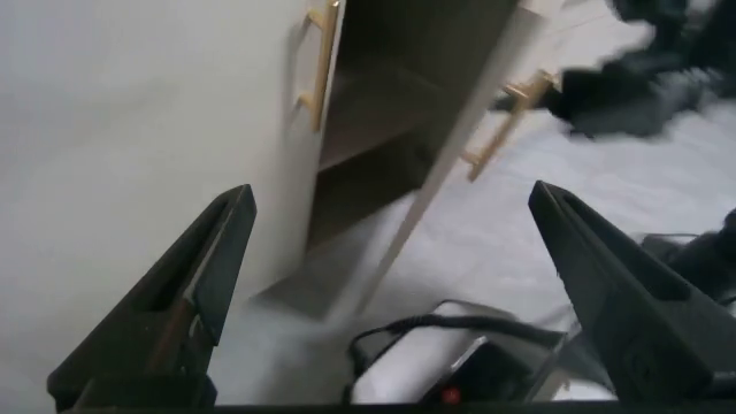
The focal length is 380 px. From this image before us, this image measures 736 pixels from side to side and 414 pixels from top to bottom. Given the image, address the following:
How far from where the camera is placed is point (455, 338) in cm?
68.6

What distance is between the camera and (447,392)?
0.637 metres

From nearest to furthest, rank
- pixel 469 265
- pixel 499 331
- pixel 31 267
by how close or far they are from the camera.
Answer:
1. pixel 31 267
2. pixel 499 331
3. pixel 469 265

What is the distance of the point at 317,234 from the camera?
0.808 m

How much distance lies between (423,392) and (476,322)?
0.554 ft

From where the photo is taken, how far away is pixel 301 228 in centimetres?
76.2

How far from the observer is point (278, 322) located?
2.753 ft

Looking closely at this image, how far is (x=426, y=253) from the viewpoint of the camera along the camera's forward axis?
40.74 inches

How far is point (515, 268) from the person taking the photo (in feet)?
3.573

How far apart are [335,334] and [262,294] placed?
0.190 m

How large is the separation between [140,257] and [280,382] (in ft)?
1.411

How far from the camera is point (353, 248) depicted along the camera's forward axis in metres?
0.995

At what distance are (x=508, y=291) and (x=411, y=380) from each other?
52.4cm

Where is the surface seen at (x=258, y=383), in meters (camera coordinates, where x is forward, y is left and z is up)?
(0.762, 0.223, -0.347)

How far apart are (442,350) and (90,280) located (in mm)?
546

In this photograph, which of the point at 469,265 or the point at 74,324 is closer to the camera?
the point at 74,324

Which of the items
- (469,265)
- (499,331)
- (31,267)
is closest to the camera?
(31,267)

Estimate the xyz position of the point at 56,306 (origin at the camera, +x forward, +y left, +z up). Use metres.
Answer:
(0.472, 0.395, -0.118)

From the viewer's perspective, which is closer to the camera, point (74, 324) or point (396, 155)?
point (74, 324)

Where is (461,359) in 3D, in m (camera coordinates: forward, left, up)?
(0.666, -0.168, -0.259)

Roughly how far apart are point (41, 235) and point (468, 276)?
908 millimetres

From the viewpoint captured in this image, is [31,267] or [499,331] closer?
[31,267]

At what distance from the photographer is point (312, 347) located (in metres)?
0.828
